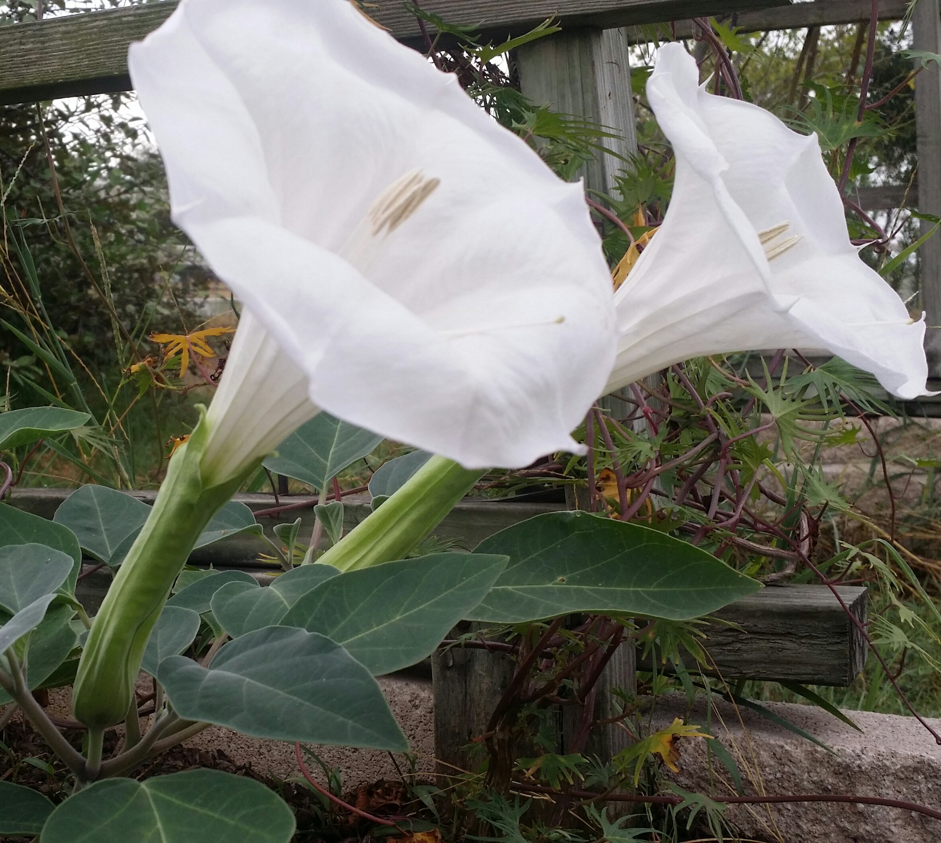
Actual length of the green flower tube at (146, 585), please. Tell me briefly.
Measured along its longest side, the green flower tube at (146, 585) is about 11.3 centimeters.
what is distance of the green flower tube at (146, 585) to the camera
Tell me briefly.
Measured from the camera, the green flower tube at (146, 585) is 43.7 centimeters away.
